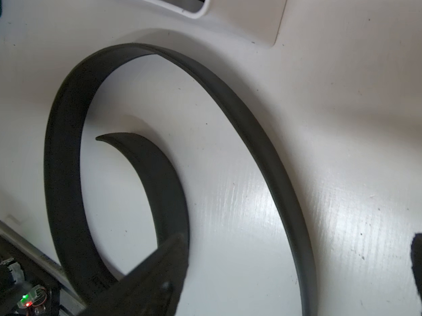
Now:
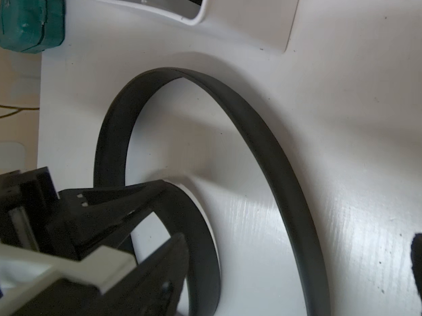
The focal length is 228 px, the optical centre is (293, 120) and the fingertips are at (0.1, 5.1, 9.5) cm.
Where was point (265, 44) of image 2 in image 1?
[257, 38]
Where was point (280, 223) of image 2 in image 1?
[267, 205]
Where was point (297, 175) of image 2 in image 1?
[285, 161]
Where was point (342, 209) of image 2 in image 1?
[328, 190]
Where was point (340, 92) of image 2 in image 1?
[327, 85]
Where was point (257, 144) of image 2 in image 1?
[247, 132]
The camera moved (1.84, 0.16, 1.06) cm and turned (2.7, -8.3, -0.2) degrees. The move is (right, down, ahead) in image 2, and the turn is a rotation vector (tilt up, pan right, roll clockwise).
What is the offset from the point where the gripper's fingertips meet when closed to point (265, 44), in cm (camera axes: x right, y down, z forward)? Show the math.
Match in image 1: (257, 38)
Lens distortion: small
With the camera's turn undone = (257, 38) rotated by (-2.7, 8.3, 0.2) degrees = (291, 51)
Parallax in x = 291 - 265 = 26 px
Pixels from centre = 291 - 293 = -2 px
Depth = (focal length * move right - pixels from centre * move ahead) / parallax = (228 * 1.84 - (-2) * 1.06) / 26 = (419.52 - (-2.12)) / 26 = 421.64 / 26 = 16.2 cm
Right of the camera ≈ -2.0 cm
Down from the camera ≈ -5.0 cm
Offset = (right, down, depth) - fingertips = (-2.0, -5.0, 16.2) - (0.1, 5.1, 9.5) = (-2.1, -10.1, 6.7) cm
Between the fingers? no
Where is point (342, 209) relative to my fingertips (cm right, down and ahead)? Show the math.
Match in image 1: (328, 190)
Lens distortion: small
With the camera's turn undone = (328, 190) rotated by (-2.7, 8.3, 0.2) degrees = (363, 205)
Parallax in x = 363 - 342 = 21 px
Pixels from centre = 363 - 293 = 70 px
Depth = (focal length * move right - pixels from centre * move ahead) / parallax = (228 * 1.84 - 70 * 1.06) / 21 = (419.52 - 74.2) / 21 = 345.32 / 21 = 16.4 cm
Right of the camera ≈ 3.5 cm
Down from the camera ≈ 6.0 cm
Offset = (right, down, depth) - fingertips = (3.5, 6.0, 16.4) - (0.1, 5.1, 9.5) = (3.4, 0.9, 6.9) cm
Between the fingers? no
